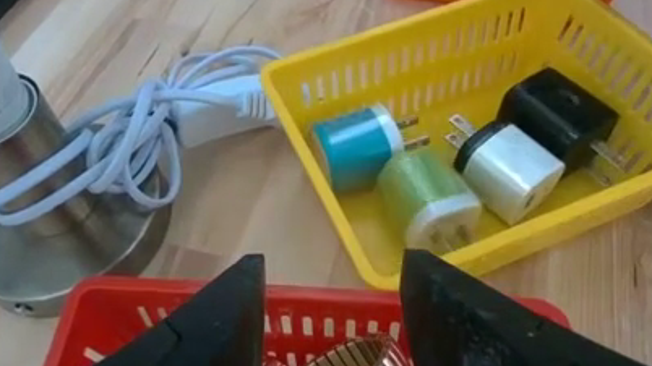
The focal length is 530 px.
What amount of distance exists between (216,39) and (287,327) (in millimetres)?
212

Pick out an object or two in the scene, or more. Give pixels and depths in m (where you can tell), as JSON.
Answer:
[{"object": "coiled cable", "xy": [119, 146]}, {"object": "yellow tray", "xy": [450, 20], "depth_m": 0.239}, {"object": "red tray", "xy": [133, 318], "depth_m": 0.171}]

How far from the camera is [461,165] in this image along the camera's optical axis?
237 millimetres

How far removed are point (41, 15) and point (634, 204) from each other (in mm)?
367

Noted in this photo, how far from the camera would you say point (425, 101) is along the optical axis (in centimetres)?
26.5

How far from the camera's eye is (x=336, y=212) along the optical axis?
0.18 metres

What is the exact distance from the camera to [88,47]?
1.066 ft

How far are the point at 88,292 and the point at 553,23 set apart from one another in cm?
24.3

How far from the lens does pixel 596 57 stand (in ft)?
0.81

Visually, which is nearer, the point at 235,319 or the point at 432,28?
the point at 235,319

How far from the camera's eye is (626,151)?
0.24 m

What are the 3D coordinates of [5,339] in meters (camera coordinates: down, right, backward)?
(0.067, -0.137, -0.214)

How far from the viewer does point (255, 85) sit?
256 mm

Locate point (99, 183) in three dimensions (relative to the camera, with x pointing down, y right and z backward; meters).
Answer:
(0.000, -0.090, -0.203)

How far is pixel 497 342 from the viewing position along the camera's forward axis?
0.229 ft

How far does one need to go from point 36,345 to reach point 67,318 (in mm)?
73

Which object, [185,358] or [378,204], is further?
[378,204]

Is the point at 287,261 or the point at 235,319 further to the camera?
the point at 287,261
